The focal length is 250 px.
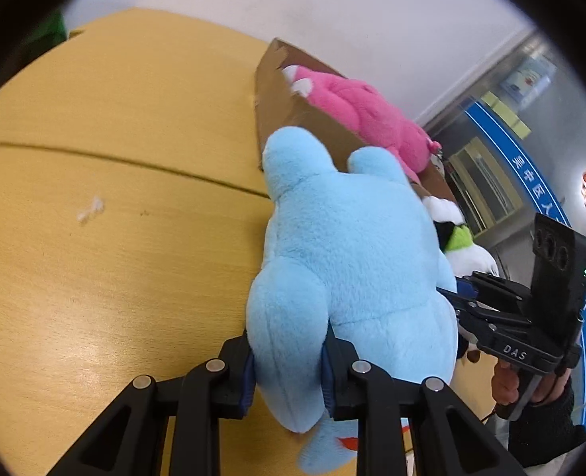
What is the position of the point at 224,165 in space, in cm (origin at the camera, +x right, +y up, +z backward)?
(-6.3, 6.8, -21.4)

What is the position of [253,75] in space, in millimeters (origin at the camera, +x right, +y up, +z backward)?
(-71, 305, -380)

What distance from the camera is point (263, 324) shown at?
3.40 inches

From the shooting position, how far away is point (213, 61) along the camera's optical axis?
33.6cm

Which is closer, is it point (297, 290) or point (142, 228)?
point (297, 290)

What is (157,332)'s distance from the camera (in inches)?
4.53

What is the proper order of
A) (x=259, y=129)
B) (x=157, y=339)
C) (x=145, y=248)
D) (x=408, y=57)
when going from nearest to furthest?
(x=157, y=339) → (x=145, y=248) → (x=259, y=129) → (x=408, y=57)

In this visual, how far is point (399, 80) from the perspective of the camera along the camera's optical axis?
817 mm

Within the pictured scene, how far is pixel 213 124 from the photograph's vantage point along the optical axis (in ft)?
0.78

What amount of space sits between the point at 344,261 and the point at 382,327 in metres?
0.04

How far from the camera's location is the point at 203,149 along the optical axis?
8.25 inches

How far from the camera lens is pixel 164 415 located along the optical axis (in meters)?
0.06

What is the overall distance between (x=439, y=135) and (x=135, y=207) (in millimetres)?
1323

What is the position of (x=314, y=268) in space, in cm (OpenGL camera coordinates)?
(0.9, -1.3, -10.3)

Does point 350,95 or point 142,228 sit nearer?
point 142,228

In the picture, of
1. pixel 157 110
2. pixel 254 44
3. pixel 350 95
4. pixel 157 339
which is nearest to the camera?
pixel 157 339

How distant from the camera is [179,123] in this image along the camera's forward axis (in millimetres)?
210

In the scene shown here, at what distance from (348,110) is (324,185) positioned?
313 millimetres

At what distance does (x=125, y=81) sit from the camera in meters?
0.20

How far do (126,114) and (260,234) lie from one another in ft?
0.60

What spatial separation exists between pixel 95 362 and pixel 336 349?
123mm

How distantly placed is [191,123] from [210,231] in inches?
5.26

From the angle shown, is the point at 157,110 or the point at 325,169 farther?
the point at 157,110
